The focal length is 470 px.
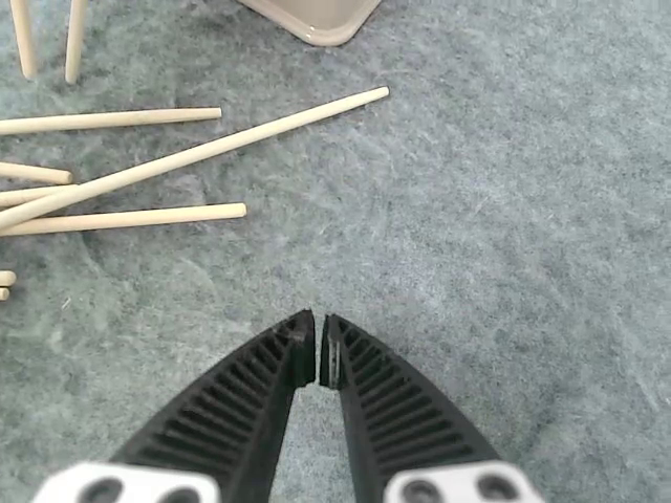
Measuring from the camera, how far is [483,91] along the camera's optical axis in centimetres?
22.6

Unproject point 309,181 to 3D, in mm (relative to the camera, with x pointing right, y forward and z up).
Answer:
(-9, 203, 28)

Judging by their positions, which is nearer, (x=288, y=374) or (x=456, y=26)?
(x=288, y=374)

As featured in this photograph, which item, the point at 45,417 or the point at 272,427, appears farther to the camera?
the point at 45,417

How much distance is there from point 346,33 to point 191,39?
2.80 inches

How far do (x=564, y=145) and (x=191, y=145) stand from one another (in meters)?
0.168

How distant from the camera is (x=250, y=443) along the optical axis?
85mm

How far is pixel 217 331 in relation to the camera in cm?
18.0

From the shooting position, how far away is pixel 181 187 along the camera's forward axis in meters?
0.196

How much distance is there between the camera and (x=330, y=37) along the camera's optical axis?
8.63 inches

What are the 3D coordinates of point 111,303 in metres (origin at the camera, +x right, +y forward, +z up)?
(-0.082, 0.179, -0.021)

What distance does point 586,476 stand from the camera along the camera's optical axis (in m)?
0.179

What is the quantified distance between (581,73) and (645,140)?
1.74 inches

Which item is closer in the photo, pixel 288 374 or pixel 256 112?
pixel 288 374

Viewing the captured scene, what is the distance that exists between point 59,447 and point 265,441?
0.110 meters

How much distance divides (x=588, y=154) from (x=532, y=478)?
0.143 m

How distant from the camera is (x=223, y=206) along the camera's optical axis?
193mm

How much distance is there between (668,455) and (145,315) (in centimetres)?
20.9

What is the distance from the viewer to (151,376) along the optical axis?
173 mm

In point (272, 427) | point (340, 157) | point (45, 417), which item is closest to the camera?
point (272, 427)

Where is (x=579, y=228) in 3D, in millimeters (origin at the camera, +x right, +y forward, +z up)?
(108, 209, 8)

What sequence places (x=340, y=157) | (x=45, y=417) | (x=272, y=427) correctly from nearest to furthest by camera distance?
(x=272, y=427)
(x=45, y=417)
(x=340, y=157)

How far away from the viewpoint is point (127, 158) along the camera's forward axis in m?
0.197
